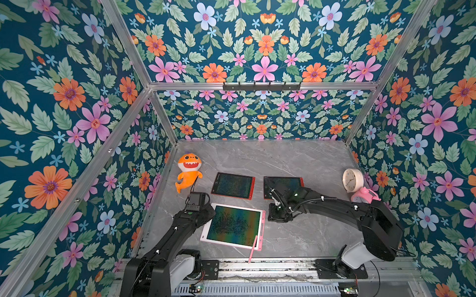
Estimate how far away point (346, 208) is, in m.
0.50
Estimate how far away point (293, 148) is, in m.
1.19
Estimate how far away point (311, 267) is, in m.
0.76
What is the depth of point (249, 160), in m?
1.13
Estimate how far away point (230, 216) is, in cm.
89.8
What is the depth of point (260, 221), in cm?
88.2
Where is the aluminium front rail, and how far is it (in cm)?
(230, 269), 76.6 cm
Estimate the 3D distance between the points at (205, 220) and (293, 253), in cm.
41.2
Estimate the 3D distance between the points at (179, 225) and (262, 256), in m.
0.41
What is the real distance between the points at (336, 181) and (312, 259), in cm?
45.4
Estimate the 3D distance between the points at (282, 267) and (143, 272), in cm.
54.2
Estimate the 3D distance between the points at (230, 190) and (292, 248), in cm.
41.3
